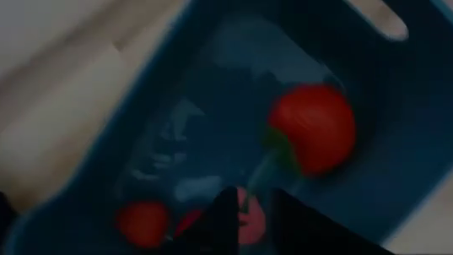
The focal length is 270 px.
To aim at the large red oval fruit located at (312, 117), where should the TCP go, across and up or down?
Right: 0.9 inches and up: 1.2 inches
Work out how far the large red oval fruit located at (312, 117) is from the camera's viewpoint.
4.4 inches
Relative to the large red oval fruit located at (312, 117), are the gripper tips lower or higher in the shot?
Lower
